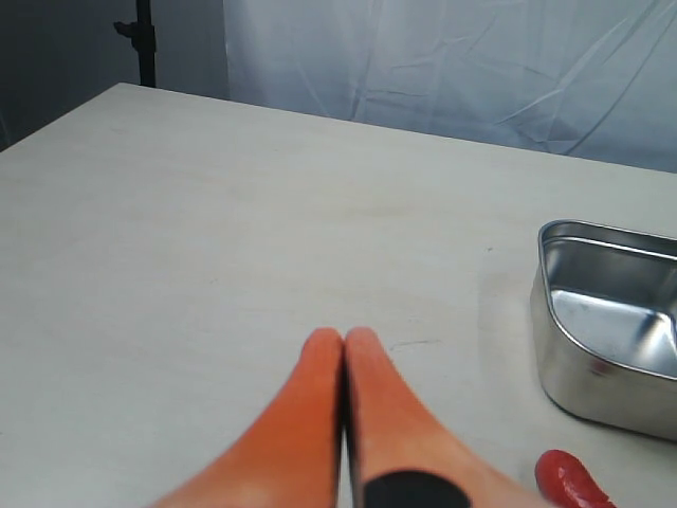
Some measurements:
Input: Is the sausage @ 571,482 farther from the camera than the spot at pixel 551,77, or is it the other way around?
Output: spot at pixel 551,77
